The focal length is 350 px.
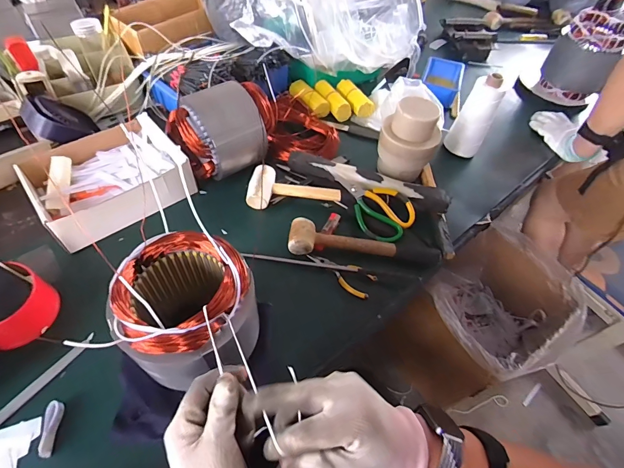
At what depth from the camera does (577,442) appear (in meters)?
1.203

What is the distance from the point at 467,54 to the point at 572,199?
1.847 ft

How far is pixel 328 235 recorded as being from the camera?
614mm

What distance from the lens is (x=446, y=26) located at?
3.855 ft

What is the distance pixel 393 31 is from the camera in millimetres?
937

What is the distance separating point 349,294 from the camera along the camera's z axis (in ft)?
1.888

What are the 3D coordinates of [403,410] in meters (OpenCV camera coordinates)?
(0.093, 0.179, 0.356)

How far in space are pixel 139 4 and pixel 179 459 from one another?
3.325 ft

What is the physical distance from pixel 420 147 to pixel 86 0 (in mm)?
1171

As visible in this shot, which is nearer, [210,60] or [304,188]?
[304,188]

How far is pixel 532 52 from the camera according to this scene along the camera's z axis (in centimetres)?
127.1

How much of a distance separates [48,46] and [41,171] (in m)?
0.332

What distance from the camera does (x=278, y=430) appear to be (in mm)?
331

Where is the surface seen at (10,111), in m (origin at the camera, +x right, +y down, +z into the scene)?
(-0.622, -0.254, 0.724)

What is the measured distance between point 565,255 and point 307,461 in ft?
4.111

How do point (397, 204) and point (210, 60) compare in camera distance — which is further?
point (210, 60)

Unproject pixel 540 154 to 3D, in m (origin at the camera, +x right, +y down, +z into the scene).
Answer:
(0.566, -0.196, 0.868)

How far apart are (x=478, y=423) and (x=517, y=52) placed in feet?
4.437

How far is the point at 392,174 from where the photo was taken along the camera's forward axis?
717 mm

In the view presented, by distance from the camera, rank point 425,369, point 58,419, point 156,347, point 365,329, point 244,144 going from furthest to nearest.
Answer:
1. point 425,369
2. point 244,144
3. point 365,329
4. point 58,419
5. point 156,347

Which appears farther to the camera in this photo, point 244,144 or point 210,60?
point 210,60

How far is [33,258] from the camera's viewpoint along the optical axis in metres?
0.587

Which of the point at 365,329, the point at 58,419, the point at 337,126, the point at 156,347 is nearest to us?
the point at 156,347
